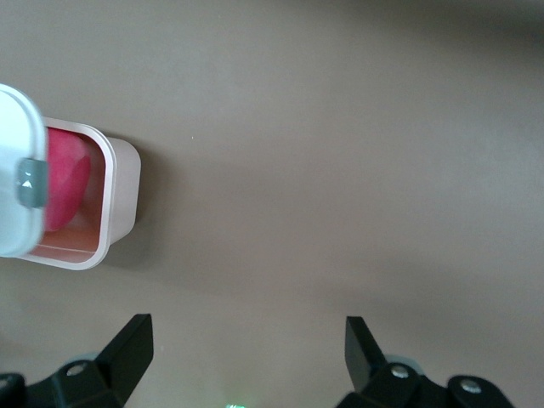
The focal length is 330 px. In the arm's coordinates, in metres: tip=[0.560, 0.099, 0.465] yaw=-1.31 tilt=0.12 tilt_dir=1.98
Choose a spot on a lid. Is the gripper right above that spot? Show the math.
Lid: at (23, 142)
Spot straight below the gripper: (294, 204)
Offset right in the image ≈ -0.332 m
Offset up in the image ≈ 0.109 m
Image right, in the arm's axes = (cos(yaw), sin(yaw)) = (cos(-1.31), sin(-1.31)) = (0.258, -0.966)
Image up, in the arm's axes = (-sin(yaw), cos(yaw)) = (0.966, 0.258)
Move = offset right * image right + offset up * image up = -0.332 * (0.258, -0.966) + 0.109 * (0.966, 0.258) = (0.020, 0.349) m
New position = tip + move = (0.560, 0.099) + (0.020, 0.349) = (0.580, 0.448) m
Length of the move = sqrt(0.020^2 + 0.349^2) = 0.350 m
Lined up (within 0.02 m)? 0.350 >= 0.02, so no
